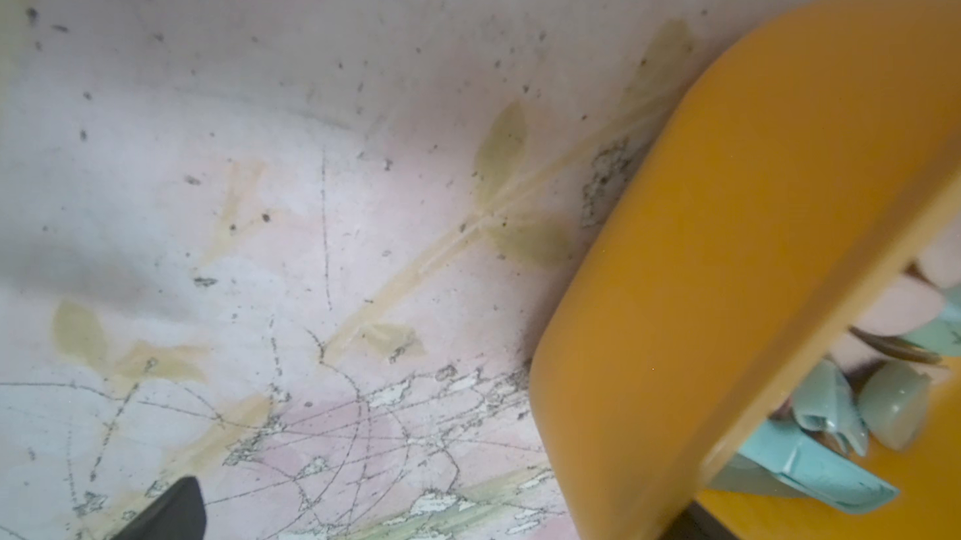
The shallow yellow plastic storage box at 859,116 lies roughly 100mm from the fingertips.
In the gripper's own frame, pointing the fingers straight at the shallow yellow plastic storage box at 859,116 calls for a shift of 67mm right and 75mm up.
